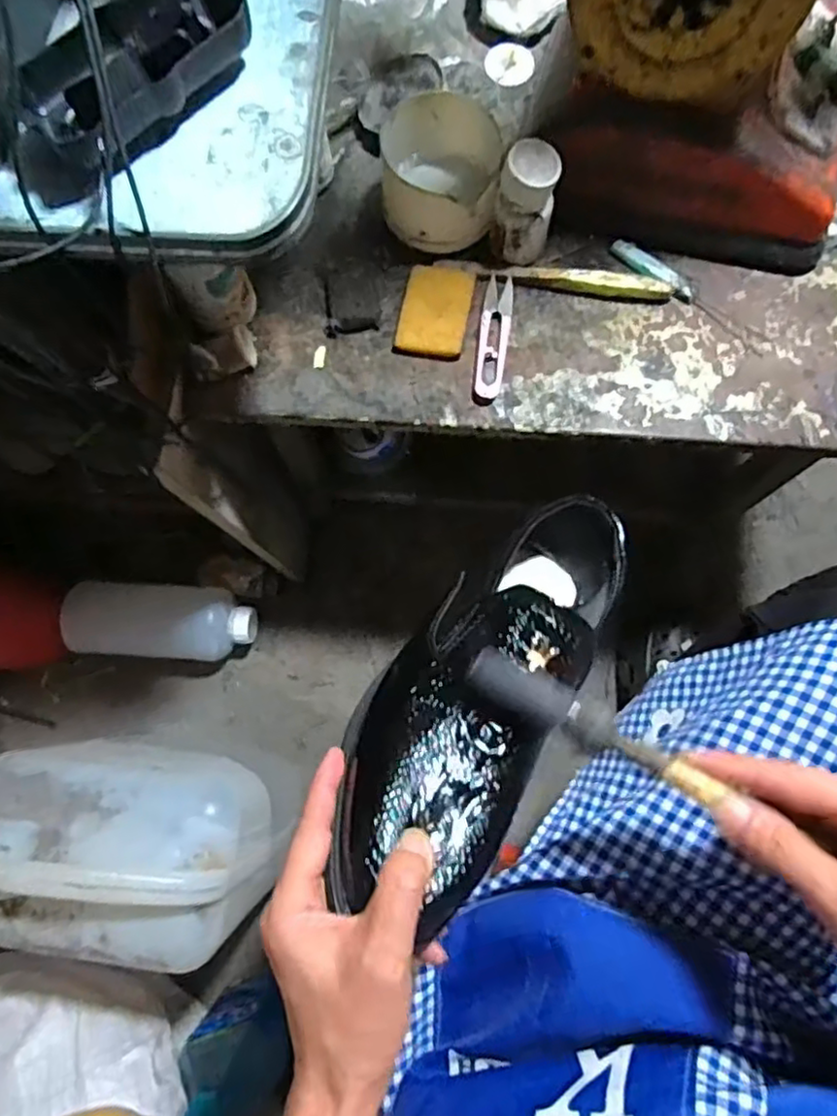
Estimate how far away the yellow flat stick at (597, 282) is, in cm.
48.8
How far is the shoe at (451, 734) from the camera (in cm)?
35.8
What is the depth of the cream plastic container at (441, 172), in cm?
49.0
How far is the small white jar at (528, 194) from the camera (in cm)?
46.5
